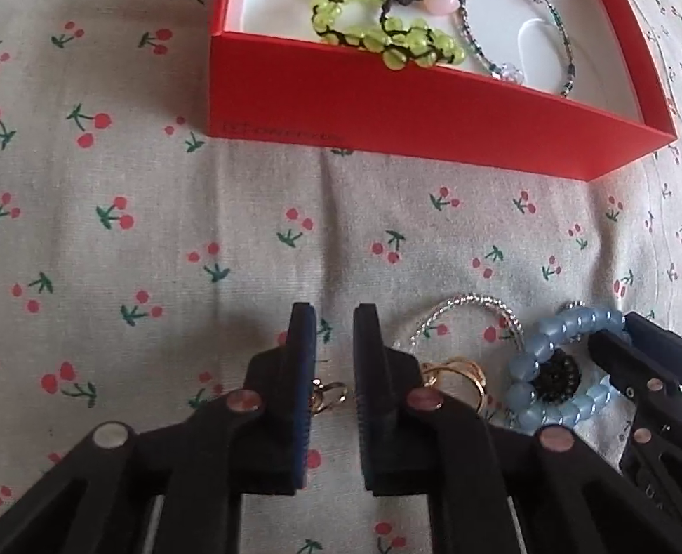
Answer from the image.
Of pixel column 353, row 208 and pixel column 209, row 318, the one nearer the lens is pixel column 209, row 318.
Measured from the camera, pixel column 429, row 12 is 124 millimeters away.
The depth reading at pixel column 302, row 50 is 89 millimeters.
